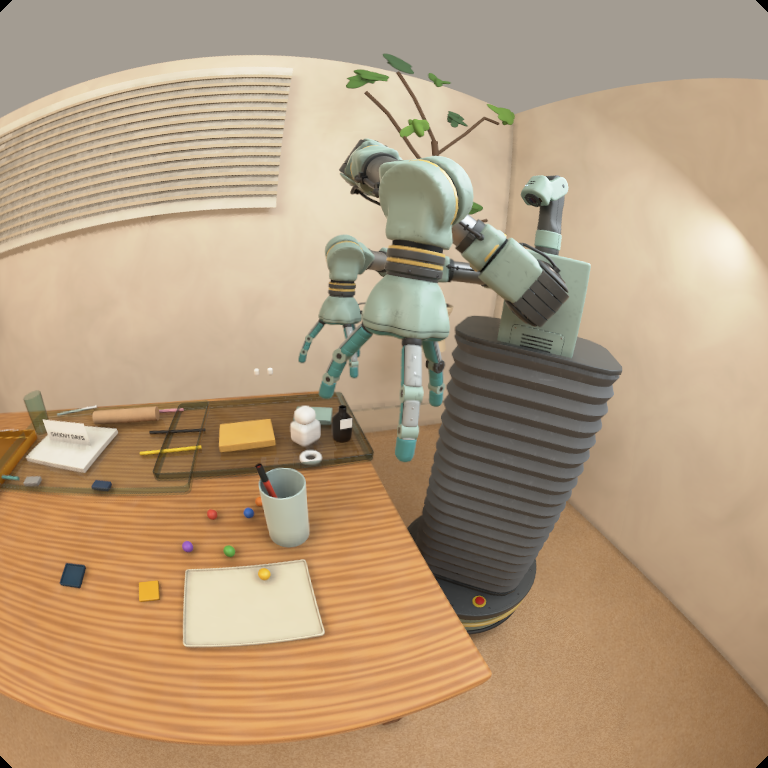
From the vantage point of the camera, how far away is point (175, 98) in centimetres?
94.7

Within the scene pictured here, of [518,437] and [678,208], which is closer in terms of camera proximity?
[518,437]

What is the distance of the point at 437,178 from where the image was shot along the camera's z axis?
240 millimetres

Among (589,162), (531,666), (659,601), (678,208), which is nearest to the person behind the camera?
(531,666)

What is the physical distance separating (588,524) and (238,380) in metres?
2.252

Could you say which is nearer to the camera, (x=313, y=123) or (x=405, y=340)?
(x=405, y=340)

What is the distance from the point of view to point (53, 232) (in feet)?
3.167

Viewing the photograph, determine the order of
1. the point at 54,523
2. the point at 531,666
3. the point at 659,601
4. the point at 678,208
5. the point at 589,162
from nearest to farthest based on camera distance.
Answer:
the point at 54,523 → the point at 531,666 → the point at 678,208 → the point at 659,601 → the point at 589,162

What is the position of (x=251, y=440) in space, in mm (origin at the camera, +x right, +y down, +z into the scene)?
(-340, 145, 770)

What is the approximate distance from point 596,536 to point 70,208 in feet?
11.241

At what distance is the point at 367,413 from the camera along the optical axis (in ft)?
7.232

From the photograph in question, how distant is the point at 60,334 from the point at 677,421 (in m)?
3.351

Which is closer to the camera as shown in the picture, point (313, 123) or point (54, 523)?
point (54, 523)

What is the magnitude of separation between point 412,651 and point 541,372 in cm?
57.5

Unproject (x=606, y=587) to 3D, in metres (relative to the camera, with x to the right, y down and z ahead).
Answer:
(1.071, 0.979, 1.070)

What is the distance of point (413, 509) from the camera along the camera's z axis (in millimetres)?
1607

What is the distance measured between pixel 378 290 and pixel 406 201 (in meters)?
0.092

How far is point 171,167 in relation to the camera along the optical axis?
3.699 feet

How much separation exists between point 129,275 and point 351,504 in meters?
1.740

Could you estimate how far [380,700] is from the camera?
0.280m

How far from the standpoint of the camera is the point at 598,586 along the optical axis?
1086 millimetres

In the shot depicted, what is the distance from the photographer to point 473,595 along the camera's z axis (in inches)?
35.29

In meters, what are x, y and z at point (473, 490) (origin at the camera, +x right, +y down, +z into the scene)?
(0.235, 0.280, 0.794)
